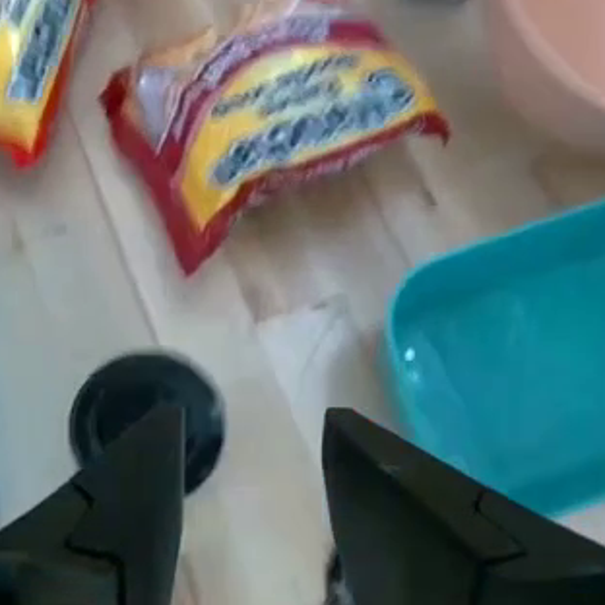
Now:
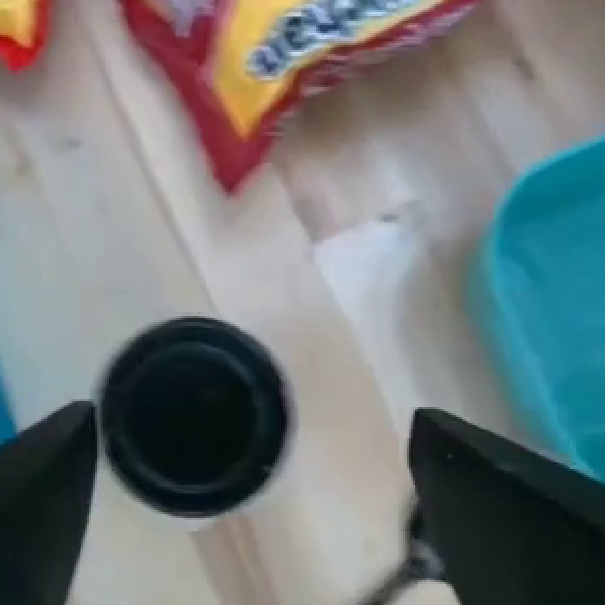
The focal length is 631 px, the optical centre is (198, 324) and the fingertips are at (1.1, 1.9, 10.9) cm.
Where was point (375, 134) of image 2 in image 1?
[309, 240]
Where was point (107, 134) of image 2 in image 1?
[91, 226]
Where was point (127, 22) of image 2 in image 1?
[114, 139]
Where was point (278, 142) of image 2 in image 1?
[228, 237]
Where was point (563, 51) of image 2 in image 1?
[455, 185]
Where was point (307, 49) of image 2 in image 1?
[252, 167]
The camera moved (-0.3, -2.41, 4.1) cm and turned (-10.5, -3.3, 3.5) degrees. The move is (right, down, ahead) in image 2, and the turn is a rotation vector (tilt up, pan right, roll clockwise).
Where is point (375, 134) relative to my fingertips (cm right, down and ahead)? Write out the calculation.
Same point in image 1: (309, 240)
Lens distortion: small
Corrected for the turn = (309, 240) rotated by (10.5, 3.3, -3.5) degrees = (343, 108)
Parallax in x = 343 − 375 = -32 px
Pixels from centre = 343 − 198 = 145 px
Depth = (focal length × move right − pixels from centre × move ahead) ÷ parallax = (631 × (-0.3) − 145 × 4.1) ÷ (-32) = (-189.3 − 594.5) ÷ (-32) = -783.8 ÷ (-32) = 24.5 cm
Right of the camera = (x − centre x) × depth ÷ focal length = (375 − 198) × 24.5 ÷ 631 = 6.9 cm
Down from the camera = (y − centre y) × depth ÷ focal length = (134 − 324) × 24.5 ÷ 631 = -7.4 cm
Offset = (right, down, depth) − fingertips = (6.9, -7.4, 24.5) − (1.1, 1.9, 10.9) = (5.8, -9.3, 13.6) cm
Would the fingertips close on that exact spot? no
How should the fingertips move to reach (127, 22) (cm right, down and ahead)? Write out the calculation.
Same point in image 1: (114, 139)
Lens distortion: small, but the shift is too small to rely on once the turn is undone
Estimated depth ≈ 24.2 cm
Right of the camera = (x − centre x) × depth ÷ focal length = (127 − 198) × 24.2 ÷ 631 = -2.7 cm
Down from the camera = (y − centre y) × depth ÷ focal length = (22 − 324) × 24.2 ÷ 631 = -11.6 cm
Offset = (right, down, depth) − fingertips = (-2.7, -11.6, 24.2) − (1.1, 1.9, 10.9) = (-3.8, -13.5, 13.3) cm
Would the fingertips close on that exact spot? no
